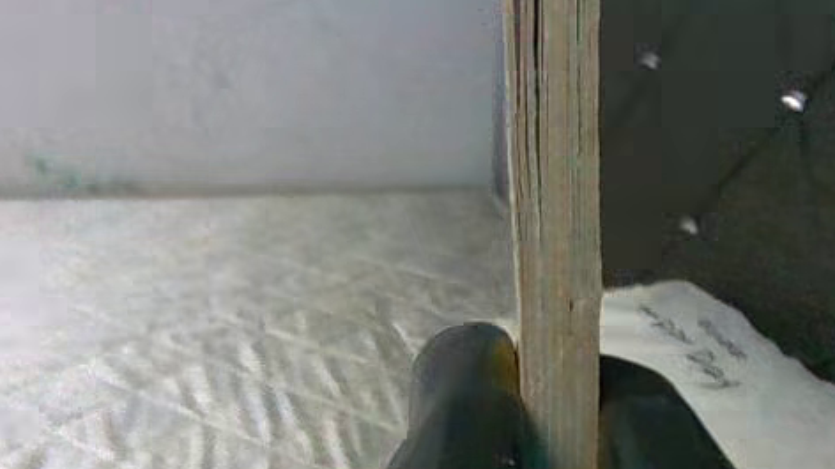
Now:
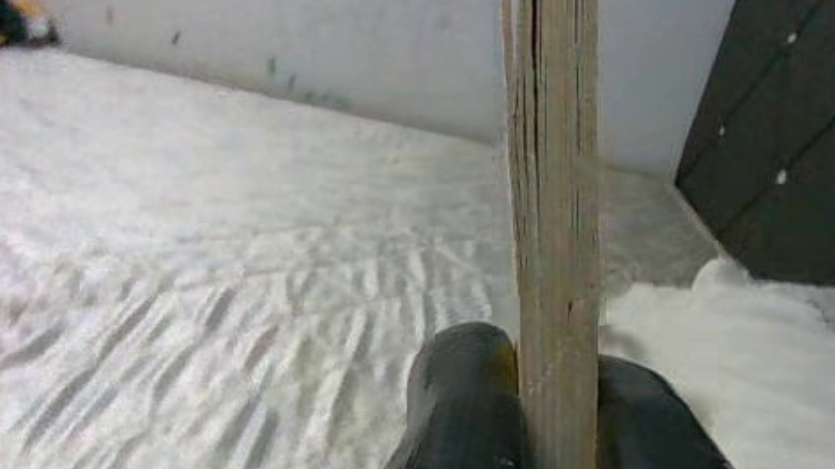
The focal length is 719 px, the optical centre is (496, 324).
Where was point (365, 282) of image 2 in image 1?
[195, 393]
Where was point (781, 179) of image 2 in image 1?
hidden
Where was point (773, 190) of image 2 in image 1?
hidden
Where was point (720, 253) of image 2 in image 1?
hidden
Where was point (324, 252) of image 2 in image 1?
[143, 370]
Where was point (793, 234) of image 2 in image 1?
[615, 226]
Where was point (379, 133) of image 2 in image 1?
[181, 212]
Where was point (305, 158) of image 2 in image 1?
[101, 263]
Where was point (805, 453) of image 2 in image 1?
out of view
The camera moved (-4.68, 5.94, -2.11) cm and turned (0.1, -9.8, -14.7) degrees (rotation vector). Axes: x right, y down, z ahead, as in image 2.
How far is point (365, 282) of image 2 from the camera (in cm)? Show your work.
Match in image 1: (195, 393)
Lens distortion: small
With the camera's turn undone = (195, 393) rotated by (-0.1, 9.8, 14.7) degrees = (323, 331)
Disparity in y = 331 − 282 = 49 px
Pixels from centre = 331 − 324 = 7 px
Depth = (focal length × move down − pixels from centre × move ahead) / disparity = (719 × 5.94 − 7 × (-2.11)) / 49 = (4270.86 − (-14.77)) / 49 = 4285.63 / 49 = 87.5 cm
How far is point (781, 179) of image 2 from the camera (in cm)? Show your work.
Match in image 1: hidden, so can't triangulate
Estimated depth ≈ 106.9 cm
